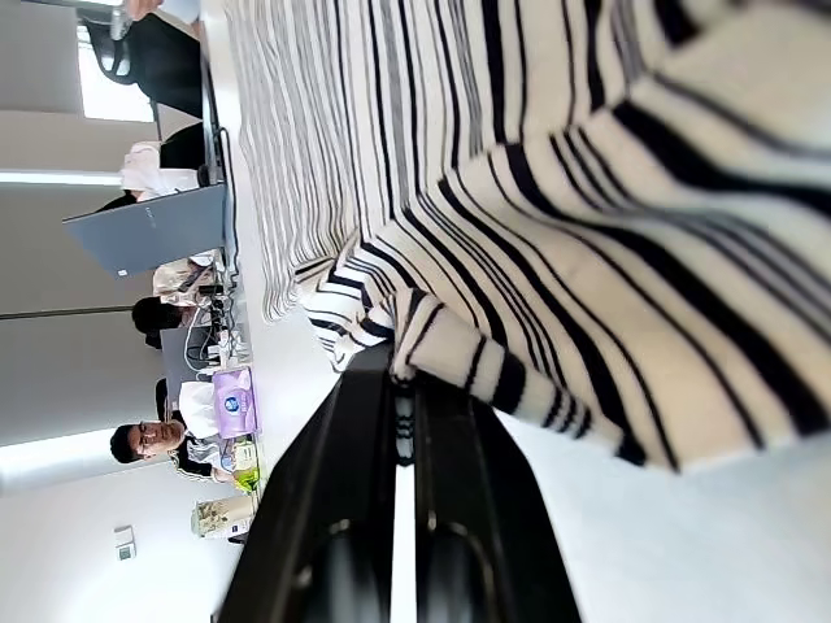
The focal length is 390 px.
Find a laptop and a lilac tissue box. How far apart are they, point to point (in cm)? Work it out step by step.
Laptop: at (134, 239), depth ≈ 75.0 cm
Lilac tissue box: at (235, 408), depth ≈ 73.3 cm
Offset across the image ≈ 37.7 cm
Depth offset = 75.0 − 73.3 = 1.7 cm
Distance = √(offset across the image² + depth offset²) = √(37.7² + 1.7²) = 37.7 cm
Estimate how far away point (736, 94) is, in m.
0.065
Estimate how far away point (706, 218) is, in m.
0.073
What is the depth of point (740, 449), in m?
0.072
